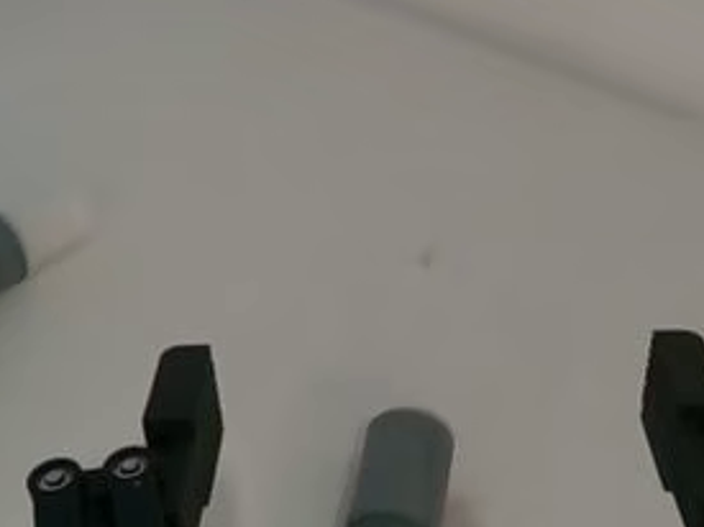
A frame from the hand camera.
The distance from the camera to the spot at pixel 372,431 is 301 millimeters.
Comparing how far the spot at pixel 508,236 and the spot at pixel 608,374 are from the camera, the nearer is the spot at pixel 608,374.
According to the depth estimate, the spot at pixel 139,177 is 406 millimeters from the camera.
